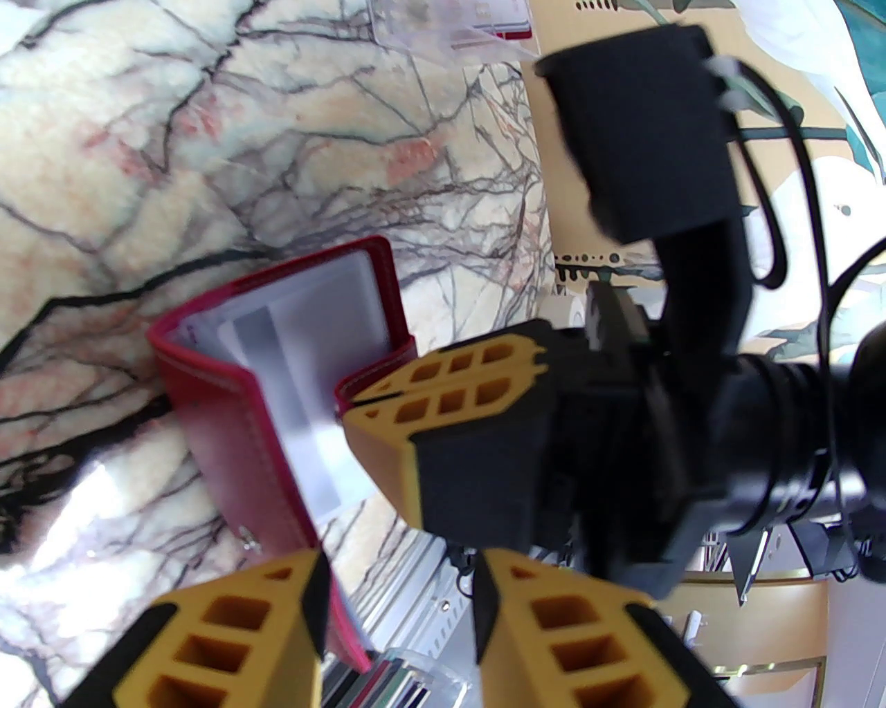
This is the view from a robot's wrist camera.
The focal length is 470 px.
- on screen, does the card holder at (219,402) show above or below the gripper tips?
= above
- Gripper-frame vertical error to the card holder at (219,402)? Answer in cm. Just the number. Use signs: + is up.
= 2.7
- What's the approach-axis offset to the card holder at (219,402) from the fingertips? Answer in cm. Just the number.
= 1.9
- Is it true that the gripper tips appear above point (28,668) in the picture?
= yes
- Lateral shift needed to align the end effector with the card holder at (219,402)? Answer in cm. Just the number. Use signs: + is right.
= -3.4
